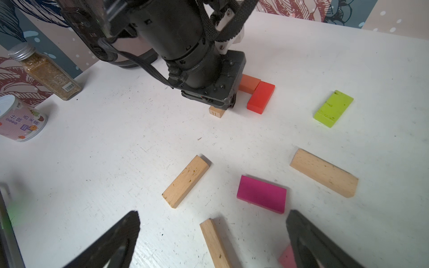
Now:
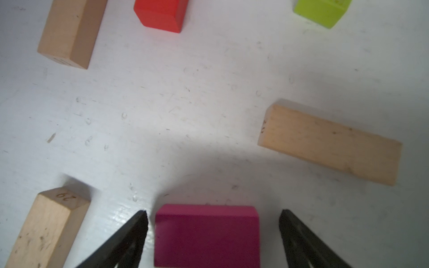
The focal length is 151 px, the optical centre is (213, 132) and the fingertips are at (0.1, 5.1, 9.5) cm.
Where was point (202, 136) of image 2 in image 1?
[264, 155]
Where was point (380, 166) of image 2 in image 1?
[346, 185]
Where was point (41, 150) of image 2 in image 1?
[194, 142]
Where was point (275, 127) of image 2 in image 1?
[298, 157]
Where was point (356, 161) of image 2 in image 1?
[334, 180]
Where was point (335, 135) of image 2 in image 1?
[325, 167]
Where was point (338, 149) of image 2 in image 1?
[326, 172]
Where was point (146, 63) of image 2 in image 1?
[245, 121]
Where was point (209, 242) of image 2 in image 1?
[262, 193]
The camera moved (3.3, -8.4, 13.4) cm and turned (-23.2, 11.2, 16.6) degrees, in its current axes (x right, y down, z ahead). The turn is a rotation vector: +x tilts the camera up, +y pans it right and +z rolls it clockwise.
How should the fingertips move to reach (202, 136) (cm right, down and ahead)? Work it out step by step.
Match in image 1: (264, 155)
Lens distortion: small
Corrected for the turn = (264, 155) rotated by (23.2, -11.2, -16.6) degrees = (230, 82)
Disparity in y = 82 - 136 = -54 px
Pixels from centre = 82 - 132 = -50 px
Depth = (focal length * move down - pixels from centre * move ahead) / disparity = (151 * (-8.4) - (-50) * 13.4) / (-54) = (-1268.4 - (-670)) / (-54) = -598.4 / (-54) = 11.1 cm
Right of the camera = (x - centre x) * depth / focal length = (202 - 213) * 11.1 / 151 = -0.8 cm
Down from the camera = (y - centre y) * depth / focal length = (136 - 132) * 11.1 / 151 = 0.3 cm
From the fingertips = (right, down, depth) - fingertips = (-0.8, 0.3, 11.1) - (0.1, 5.1, 9.5) = (-0.9, -4.8, 1.6) cm
Would the fingertips close on that exact spot? no
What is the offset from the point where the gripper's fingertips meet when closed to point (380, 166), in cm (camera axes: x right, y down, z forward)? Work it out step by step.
Match in image 1: (346, 185)
Lens distortion: small
Corrected for the turn = (346, 185) rotated by (23.2, -11.2, -16.6) degrees = (300, 89)
Disparity in x = 300 - 380 = -80 px
Pixels from centre = 300 - 213 = 87 px
Depth = (focal length * move right - pixels from centre * move ahead) / disparity = (151 * 3.3 - 87 * 13.4) / (-80) = (498.3 - 1165.8) / (-80) = -667.5 / (-80) = 8.3 cm
Right of the camera = (x - centre x) * depth / focal length = (380 - 213) * 8.3 / 151 = 9.2 cm
Down from the camera = (y - centre y) * depth / focal length = (166 - 132) * 8.3 / 151 = 1.9 cm
From the fingertips = (right, down, depth) - fingertips = (9.2, 1.9, 8.3) - (0.1, 5.1, 9.5) = (9.1, -3.2, -1.2) cm
Would the fingertips close on that exact spot? no
